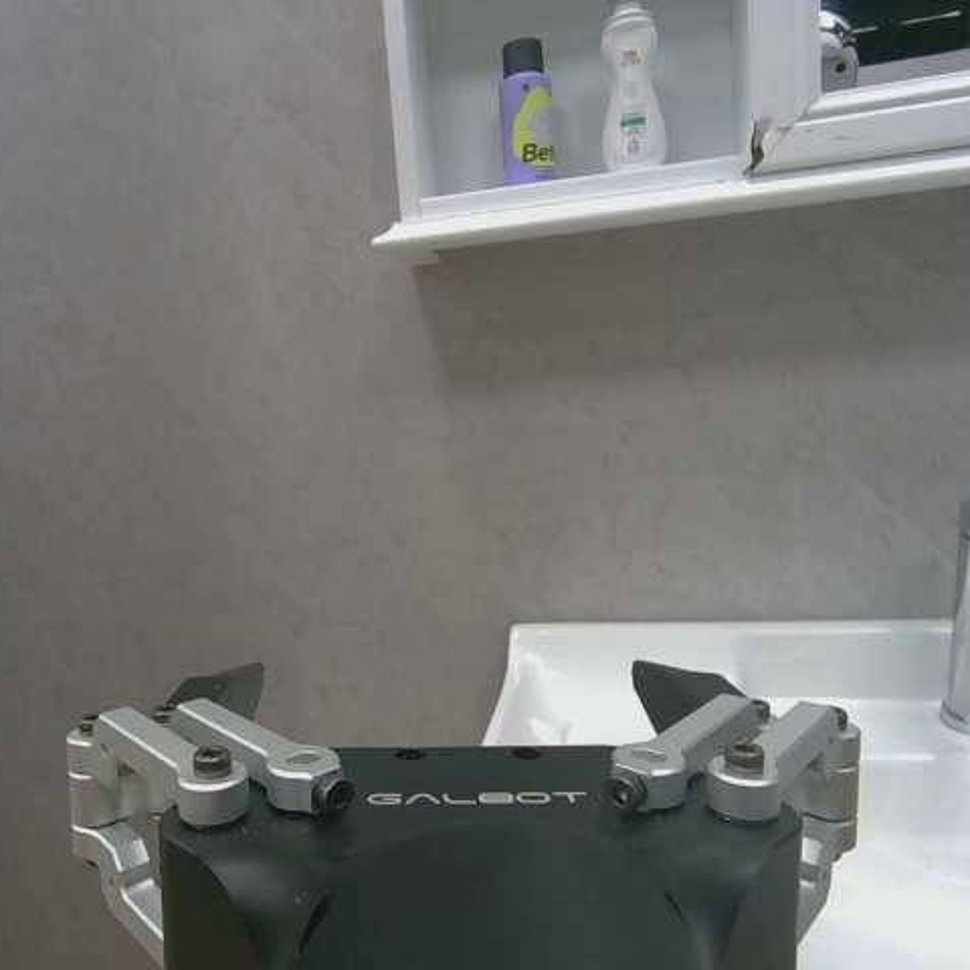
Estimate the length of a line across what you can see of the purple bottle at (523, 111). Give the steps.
Physical size ≈ 4.2 cm
Endpoints: (502, 113), (552, 109)
Size in pixels = sqrt((552 - 502)^2 + (113 - 109)^2) = 50 px
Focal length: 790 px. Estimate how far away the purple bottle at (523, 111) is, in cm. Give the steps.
Depth = focal length * physical size / size in pixels = 790 * 4.2 / 50 = 66.4 cm
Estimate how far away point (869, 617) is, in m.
0.72
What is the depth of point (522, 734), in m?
0.67
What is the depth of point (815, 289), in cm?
68.8
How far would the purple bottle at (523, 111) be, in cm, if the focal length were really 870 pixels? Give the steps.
Depth = focal length * physical size / size in pixels = 870 * 4.2 / 50 = 73.1 cm
